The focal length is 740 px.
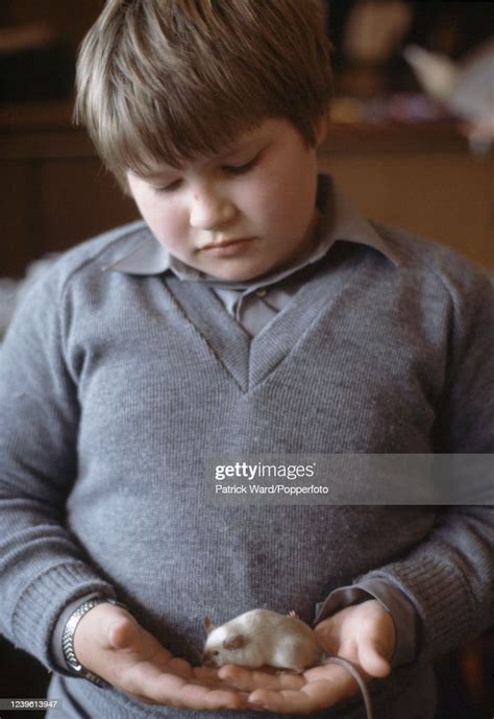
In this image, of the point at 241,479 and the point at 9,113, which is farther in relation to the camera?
the point at 9,113

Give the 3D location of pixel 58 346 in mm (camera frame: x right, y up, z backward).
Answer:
(-161, 11, -631)

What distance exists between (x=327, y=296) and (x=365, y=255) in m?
0.06

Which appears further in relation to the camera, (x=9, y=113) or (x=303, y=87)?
(x=9, y=113)

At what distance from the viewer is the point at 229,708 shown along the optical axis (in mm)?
490

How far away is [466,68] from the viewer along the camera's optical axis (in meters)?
1.21

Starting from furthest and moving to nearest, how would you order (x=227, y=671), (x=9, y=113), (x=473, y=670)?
(x=9, y=113) → (x=473, y=670) → (x=227, y=671)

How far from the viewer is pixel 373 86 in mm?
1312

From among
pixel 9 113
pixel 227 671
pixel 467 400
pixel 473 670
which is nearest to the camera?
pixel 227 671

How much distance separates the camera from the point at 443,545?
59 cm

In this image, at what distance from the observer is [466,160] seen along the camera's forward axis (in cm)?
126

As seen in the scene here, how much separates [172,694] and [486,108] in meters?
1.03

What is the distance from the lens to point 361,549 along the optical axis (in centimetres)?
57

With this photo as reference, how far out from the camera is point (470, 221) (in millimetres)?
1276

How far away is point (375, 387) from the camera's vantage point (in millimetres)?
582

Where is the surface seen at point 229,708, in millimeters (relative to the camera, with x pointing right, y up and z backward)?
(-11, -232, -490)

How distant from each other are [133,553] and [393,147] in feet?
2.99

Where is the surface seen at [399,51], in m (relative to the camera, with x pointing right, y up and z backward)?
(0.27, 0.54, -1.29)

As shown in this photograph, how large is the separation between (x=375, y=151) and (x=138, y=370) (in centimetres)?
81

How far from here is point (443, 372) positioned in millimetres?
608

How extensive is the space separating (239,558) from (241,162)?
11.6 inches

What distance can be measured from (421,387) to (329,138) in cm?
72

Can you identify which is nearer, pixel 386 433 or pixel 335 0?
pixel 386 433
